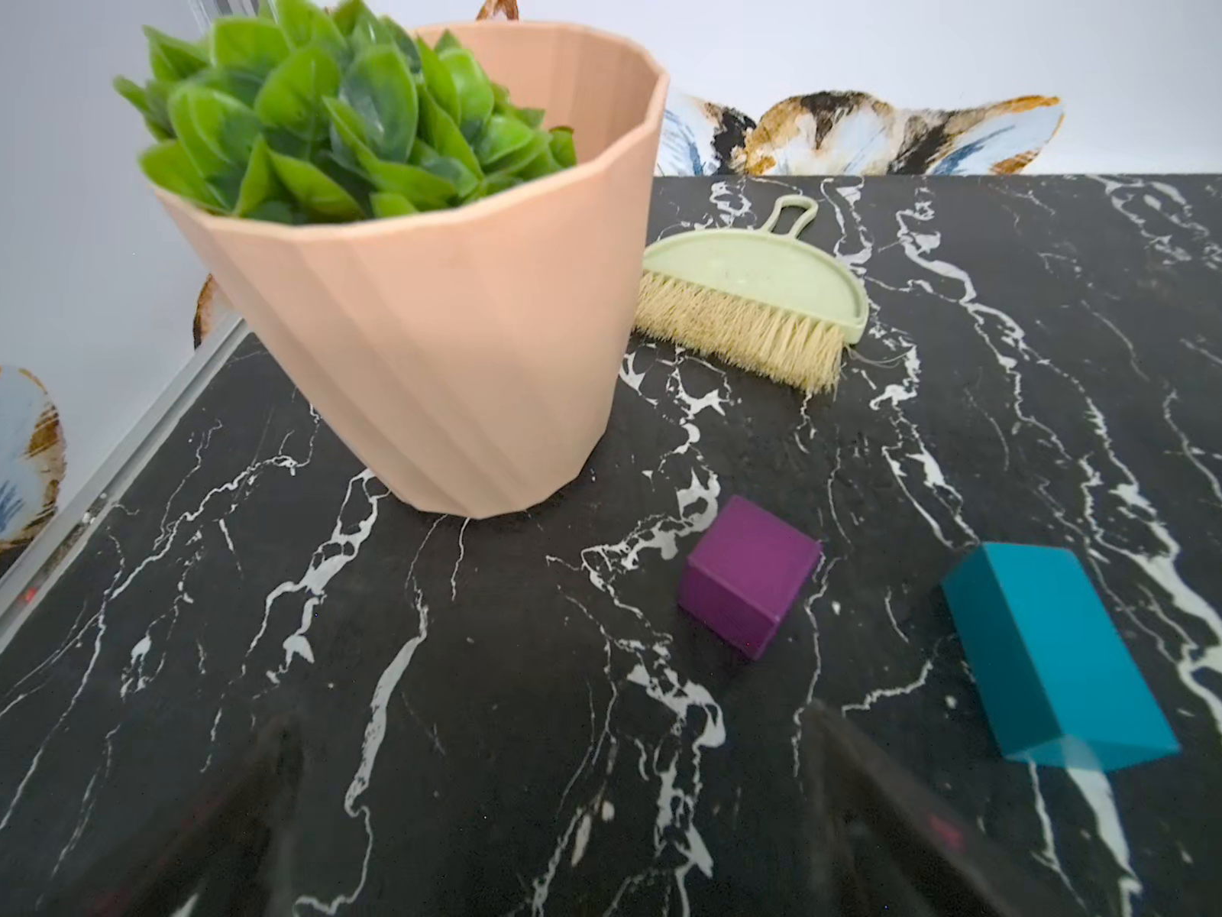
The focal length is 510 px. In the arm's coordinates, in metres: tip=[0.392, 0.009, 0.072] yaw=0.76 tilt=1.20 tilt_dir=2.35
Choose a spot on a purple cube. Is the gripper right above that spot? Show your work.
Purple cube: at (747, 576)
Spot straight below the gripper: (569, 804)
Offset right in the picture ≈ 0.053 m
Offset up in the picture ≈ 0.046 m
Picture right, in the arm's axes = (cos(yaw), sin(yaw)) = (cos(0.76), sin(0.76)) = (0.725, 0.689)
Picture up, in the arm's axes = (-sin(yaw), cos(yaw)) = (-0.689, 0.725)
Move = offset right × picture right + offset up × picture up = 0.053 × (0.725, 0.689) + 0.046 × (-0.689, 0.725) = (0.007, 0.070) m
Goal = tip + move = (0.392, 0.009) + (0.007, 0.070) = (0.399, 0.079) m
Distance to move = √(0.007² + 0.070²) = 0.070 m
Lined up (within 0.02 m)? 0.070 ≥ 0.02, so no
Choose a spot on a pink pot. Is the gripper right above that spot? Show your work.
Pink pot: at (442, 357)
Spot straight below the gripper: (569, 804)
Offset right in the picture ≈ -0.026 m
Offset up in the picture ≈ 0.071 m
Picture right, in the arm's axes = (cos(yaw), sin(yaw)) = (cos(0.76), sin(0.76)) = (0.725, 0.689)
Picture up, in the arm's axes = (-sin(yaw), cos(yaw)) = (-0.689, 0.725)
Move = offset right × picture right + offset up × picture up = -0.026 × (0.725, 0.689) + 0.071 × (-0.689, 0.725) = (-0.068, 0.034) m
Goal = tip + move = (0.392, 0.009) + (-0.068, 0.034) = (0.324, 0.043) m
Distance to move = √((-0.068)² + 0.034²) = 0.076 m
Lined up (within 0.02 m)? 0.076 ≥ 0.02, so no
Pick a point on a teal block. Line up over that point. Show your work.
Teal block: at (1052, 652)
Spot straight below the gripper: (569, 804)
Offset right in the picture ≈ 0.128 m
Offset up in the picture ≈ 0.026 m
Picture right, in the arm's axes = (cos(yaw), sin(yaw)) = (cos(0.76), sin(0.76)) = (0.725, 0.689)
Picture up, in the arm's axes = (-sin(yaw), cos(yaw)) = (-0.689, 0.725)
Move = offset right × picture right + offset up × picture up = 0.128 × (0.725, 0.689) + 0.026 × (-0.689, 0.725) = (0.075, 0.107) m
Goal = tip + move = (0.392, 0.009) + (0.075, 0.107) = (0.467, 0.116) m
Distance to move = √(0.075² + 0.107²) = 0.131 m
Lined up before moving (within 0.02 m)? 0.131 ≥ 0.02, so no
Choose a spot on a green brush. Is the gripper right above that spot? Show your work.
Green brush: at (751, 306)
Spot straight below the gripper: (569, 804)
Offset right in the picture ≈ 0.094 m
Offset up in the picture ≈ 0.192 m
Picture right, in the arm's axes = (cos(yaw), sin(yaw)) = (cos(0.76), sin(0.76)) = (0.725, 0.689)
Picture up, in the arm's axes = (-sin(yaw), cos(yaw)) = (-0.689, 0.725)
Move = offset right × picture right + offset up × picture up = 0.094 × (0.725, 0.689) + 0.192 × (-0.689, 0.725) = (-0.064, 0.204) m
Goal = tip + move = (0.392, 0.009) + (-0.064, 0.204) = (0.328, 0.213) m
Distance to move = √((-0.064)² + 0.204²) = 0.214 m
Lined up (within 0.02 m)? 0.214 ≥ 0.02, so no
